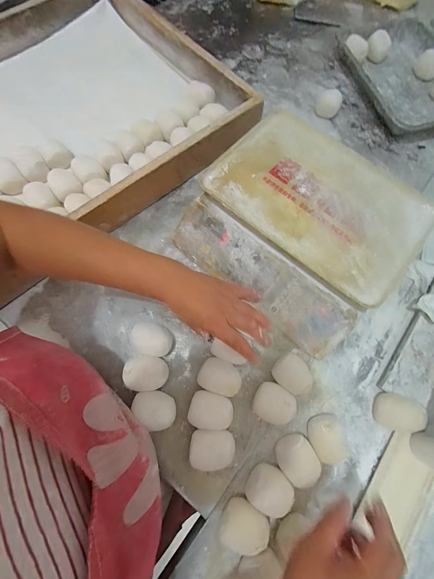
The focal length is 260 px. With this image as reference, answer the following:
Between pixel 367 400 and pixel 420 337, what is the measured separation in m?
0.146

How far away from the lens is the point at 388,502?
0.363 metres

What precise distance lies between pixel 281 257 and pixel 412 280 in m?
0.280

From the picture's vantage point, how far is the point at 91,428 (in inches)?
11.64

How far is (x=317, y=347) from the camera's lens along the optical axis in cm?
41.8

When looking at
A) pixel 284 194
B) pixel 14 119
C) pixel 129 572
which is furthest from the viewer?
pixel 14 119

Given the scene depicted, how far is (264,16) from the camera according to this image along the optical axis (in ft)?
2.490

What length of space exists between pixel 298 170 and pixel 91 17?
2.210 feet

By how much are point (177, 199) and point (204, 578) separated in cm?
60.1

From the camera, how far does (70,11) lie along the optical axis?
627 mm

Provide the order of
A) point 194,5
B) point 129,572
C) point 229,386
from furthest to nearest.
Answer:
point 194,5 → point 229,386 → point 129,572

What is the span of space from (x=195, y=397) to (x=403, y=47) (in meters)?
1.008

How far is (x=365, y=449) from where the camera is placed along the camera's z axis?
38.8cm

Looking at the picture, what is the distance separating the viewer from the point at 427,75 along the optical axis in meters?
0.672

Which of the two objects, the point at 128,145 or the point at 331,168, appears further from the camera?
the point at 128,145

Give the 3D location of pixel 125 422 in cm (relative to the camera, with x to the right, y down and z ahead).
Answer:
(-11.2, 16.3, 31.4)

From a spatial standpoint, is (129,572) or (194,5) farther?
(194,5)

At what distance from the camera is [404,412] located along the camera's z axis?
1.253 ft

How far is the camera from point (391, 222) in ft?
1.350

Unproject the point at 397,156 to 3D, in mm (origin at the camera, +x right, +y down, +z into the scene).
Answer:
(403, -295, 585)

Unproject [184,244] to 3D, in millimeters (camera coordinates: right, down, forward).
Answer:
(-59, -80, 472)

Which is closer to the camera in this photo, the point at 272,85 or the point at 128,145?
the point at 128,145

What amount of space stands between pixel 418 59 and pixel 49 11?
2.964 feet
